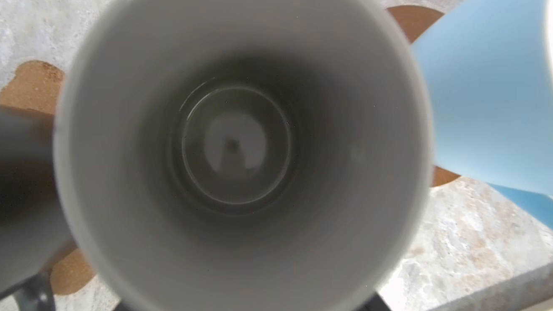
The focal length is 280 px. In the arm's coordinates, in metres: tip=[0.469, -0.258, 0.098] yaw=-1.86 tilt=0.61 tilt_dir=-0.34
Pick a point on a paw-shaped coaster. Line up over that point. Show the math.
Paw-shaped coaster: at (33, 85)
Going straight down, the gripper lands at: (244, 280)
Error right in the image ≈ -0.123 m
Error up in the image ≈ 0.078 m
Image right, in the arm's axes = (cos(yaw), sin(yaw)) = (cos(-1.86), sin(-1.86)) = (-0.285, -0.958)
Image up, in the arm's axes = (-sin(yaw), cos(yaw)) = (0.958, -0.285)
Move = error right * image right + error up * image up = -0.123 * (-0.285, -0.958) + 0.078 * (0.958, -0.285) = (0.110, 0.096) m
Target = tip + move = (0.469, -0.258) + (0.110, 0.096) = (0.579, -0.162) m
Length of the move = sqrt(0.110^2 + 0.096^2) = 0.146 m
Lined up before the move (within 0.02 m)? 0.146 >= 0.02, so no
